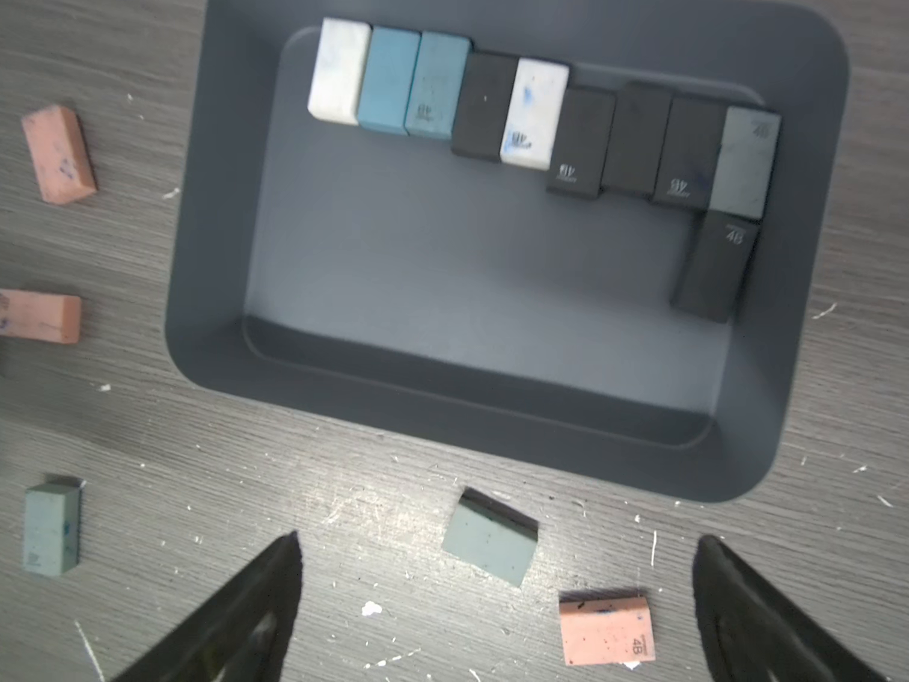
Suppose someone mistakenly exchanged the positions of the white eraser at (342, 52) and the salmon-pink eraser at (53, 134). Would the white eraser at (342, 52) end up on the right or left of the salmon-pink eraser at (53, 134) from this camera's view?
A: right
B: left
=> B
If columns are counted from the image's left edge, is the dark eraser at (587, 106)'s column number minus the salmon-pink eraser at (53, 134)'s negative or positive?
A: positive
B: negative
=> A
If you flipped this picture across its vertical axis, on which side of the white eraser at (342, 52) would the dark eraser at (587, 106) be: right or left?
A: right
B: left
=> B
